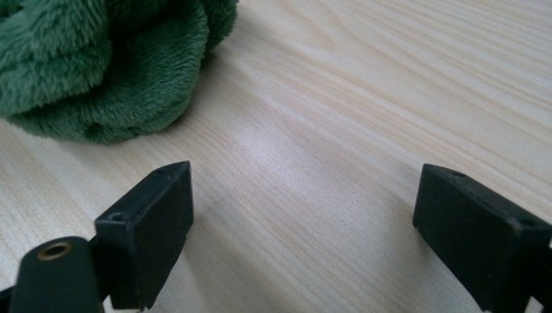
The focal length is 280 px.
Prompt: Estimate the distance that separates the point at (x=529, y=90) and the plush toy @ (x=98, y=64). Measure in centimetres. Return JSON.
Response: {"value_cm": 18}

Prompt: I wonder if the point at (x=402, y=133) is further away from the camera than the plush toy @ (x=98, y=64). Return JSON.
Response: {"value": true}

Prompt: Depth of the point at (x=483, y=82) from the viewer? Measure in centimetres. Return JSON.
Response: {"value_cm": 14}

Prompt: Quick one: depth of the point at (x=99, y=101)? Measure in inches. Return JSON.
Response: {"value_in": 4}

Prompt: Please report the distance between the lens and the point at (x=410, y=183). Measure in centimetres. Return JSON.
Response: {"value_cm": 11}

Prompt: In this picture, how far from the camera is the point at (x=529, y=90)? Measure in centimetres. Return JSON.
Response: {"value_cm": 13}

